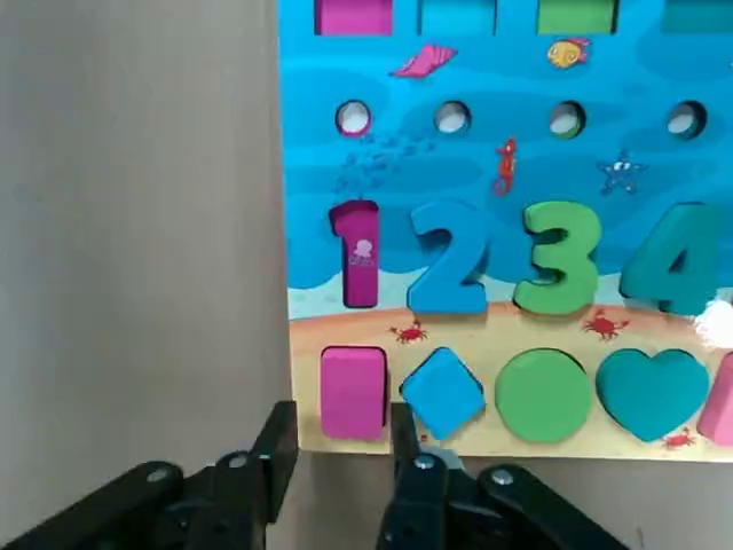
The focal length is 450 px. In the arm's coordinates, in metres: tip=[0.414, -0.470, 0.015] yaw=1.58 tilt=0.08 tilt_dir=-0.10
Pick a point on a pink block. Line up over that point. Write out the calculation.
Pink block: pixel (352, 371)
Going straight down, the gripper lands at: (346, 413)
Error right in the image ≈ 0.002 m
Error up in the image ≈ 0.016 m
Image right, in the arm's axes = (cos(yaw), sin(yaw)) = (cos(1.58), sin(1.58)) = (-0.009, 1.000)
Image up, in the arm's axes = (-sin(yaw), cos(yaw)) = (-1.000, -0.009)
Move = error right × image right + error up × image up = 0.002 × (-0.009, 1.000) + 0.016 × (-1.000, -0.009) = (-0.016, 0.002) m
New position = tip + move = (0.414, -0.470) + (-0.016, 0.002) = (0.398, -0.468) m
Length of the move = √((-0.016)² + 0.002²) = 0.016 m
Already lined up (within 0.02 m)? 0.016 < 0.02, so yes
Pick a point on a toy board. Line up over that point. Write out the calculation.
Toy board: pixel (507, 174)
Going straight down, the gripper lands at: (346, 413)
Error right in the image ≈ 0.055 m
Error up in the image ≈ 0.085 m
Image right, in the arm's axes = (cos(yaw), sin(yaw)) = (cos(1.58), sin(1.58)) = (-0.009, 1.000)
Image up, in the arm's axes = (-sin(yaw), cos(yaw)) = (-1.000, -0.009)
Move = error right × image right + error up × image up = 0.055 × (-0.009, 1.000) + 0.085 × (-1.000, -0.009) = (-0.085, 0.054) m
New position = tip + move = (0.414, -0.470) + (-0.085, 0.054) = (0.329, -0.416) m
Length of the move = √((-0.085)² + 0.054²) = 0.101 m
Already lined up (within 0.02 m)? 0.101 ≥ 0.02, so no
